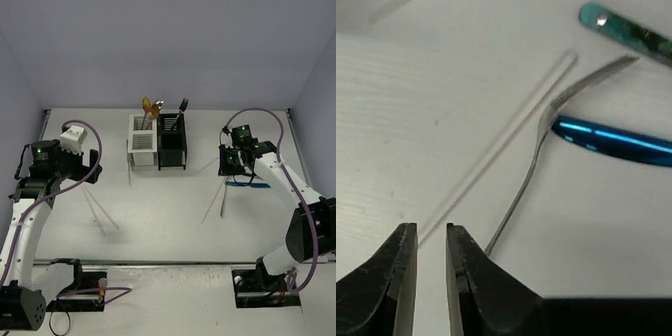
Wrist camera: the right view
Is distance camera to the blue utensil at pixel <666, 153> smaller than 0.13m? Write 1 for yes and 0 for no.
0
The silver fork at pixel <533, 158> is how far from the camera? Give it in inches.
10.7in
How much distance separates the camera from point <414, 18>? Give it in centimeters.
25.6cm
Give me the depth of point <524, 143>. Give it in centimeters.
27.3cm
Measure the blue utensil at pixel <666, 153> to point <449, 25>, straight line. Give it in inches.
5.7in
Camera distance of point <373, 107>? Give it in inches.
10.6in
